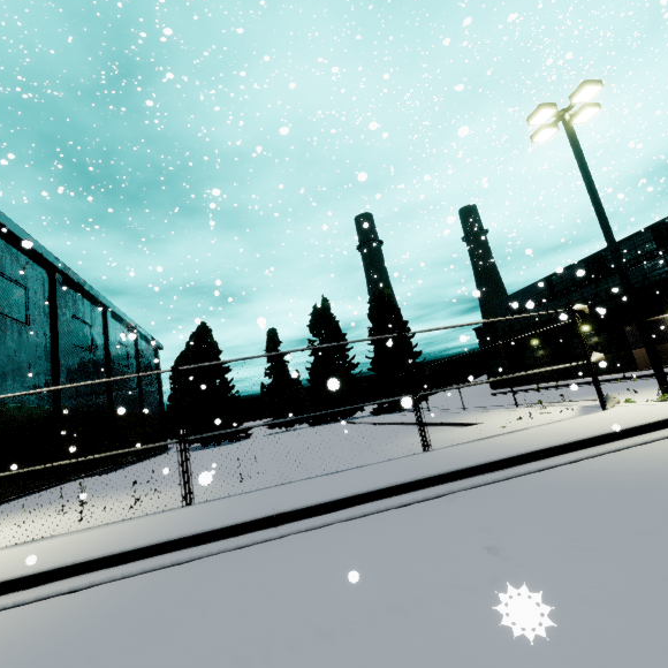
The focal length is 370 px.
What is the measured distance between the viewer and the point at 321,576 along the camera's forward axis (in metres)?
3.94

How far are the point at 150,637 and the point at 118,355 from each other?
139ft

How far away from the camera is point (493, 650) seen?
8.08 feet

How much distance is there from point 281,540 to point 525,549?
3.22 m

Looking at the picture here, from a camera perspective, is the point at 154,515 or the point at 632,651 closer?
the point at 632,651

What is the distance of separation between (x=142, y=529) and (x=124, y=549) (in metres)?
1.19

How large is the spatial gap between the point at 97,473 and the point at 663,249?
44428 mm

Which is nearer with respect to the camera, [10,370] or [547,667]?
[547,667]

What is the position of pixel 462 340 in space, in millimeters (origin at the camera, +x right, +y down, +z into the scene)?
(1541, 82, 4508)

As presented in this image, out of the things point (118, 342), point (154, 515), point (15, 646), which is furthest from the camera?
point (118, 342)

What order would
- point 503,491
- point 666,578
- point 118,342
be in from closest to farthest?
point 666,578, point 503,491, point 118,342

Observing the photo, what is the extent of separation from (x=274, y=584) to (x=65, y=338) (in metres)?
31.4

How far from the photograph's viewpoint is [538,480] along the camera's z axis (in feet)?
19.8

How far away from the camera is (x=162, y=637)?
10.8ft

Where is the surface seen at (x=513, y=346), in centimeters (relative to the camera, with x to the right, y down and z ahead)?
(1926, 135, 4054)

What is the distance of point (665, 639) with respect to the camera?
2.31 m

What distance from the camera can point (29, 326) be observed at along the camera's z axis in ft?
76.3

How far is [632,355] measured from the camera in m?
28.5

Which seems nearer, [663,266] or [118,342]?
[663,266]

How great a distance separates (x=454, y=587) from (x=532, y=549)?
102 centimetres

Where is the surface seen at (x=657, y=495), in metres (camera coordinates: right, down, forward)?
(3.84, 1.94, 4.54)

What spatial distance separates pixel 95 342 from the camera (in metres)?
33.4

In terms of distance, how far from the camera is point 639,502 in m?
4.42
